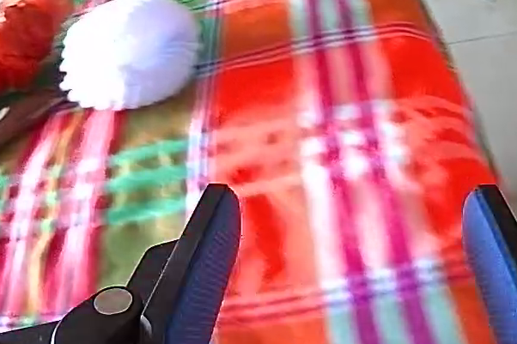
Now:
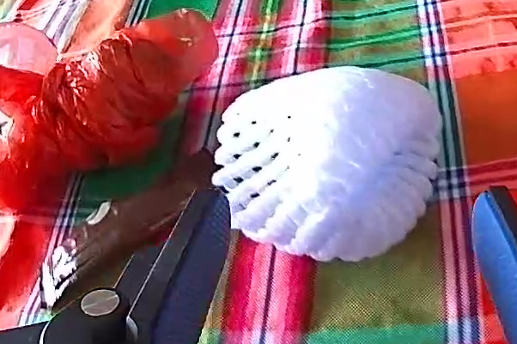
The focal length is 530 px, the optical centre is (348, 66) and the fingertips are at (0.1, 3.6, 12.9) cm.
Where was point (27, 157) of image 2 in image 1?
out of view
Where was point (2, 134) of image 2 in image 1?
out of view
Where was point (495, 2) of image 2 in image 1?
out of view
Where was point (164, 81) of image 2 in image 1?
[44, 30]
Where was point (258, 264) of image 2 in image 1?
[90, 125]
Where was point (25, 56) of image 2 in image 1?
out of view
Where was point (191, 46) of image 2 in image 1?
[60, 7]
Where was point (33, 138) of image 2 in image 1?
out of view
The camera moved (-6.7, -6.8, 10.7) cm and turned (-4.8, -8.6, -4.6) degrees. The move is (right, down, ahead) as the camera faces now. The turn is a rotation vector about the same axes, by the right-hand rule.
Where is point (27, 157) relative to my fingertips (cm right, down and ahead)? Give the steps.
Match in image 1: out of view, so can't triangulate
Depth by eye ≈ 18.3 cm
Right of the camera ≈ -12.9 cm
Down from the camera ≈ 3.7 cm
From the fingertips = (right, down, depth) - fingertips = (-12.9, 3.7, 18.3) - (0.1, 3.6, 12.9) = (-13.0, 0.1, 5.4) cm
Would closing now pinch that exact spot? no
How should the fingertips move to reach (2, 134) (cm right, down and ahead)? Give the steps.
Match in image 1: out of view, so can't triangulate
Depth by eye ≈ 18.8 cm
Right of the camera ≈ -14.7 cm
Down from the camera ≈ 2.9 cm
From the fingertips = (right, down, depth) - fingertips = (-14.7, 2.9, 18.8) - (0.1, 3.6, 12.9) = (-14.8, -0.7, 5.9) cm
Would closing now pinch that exact spot? no
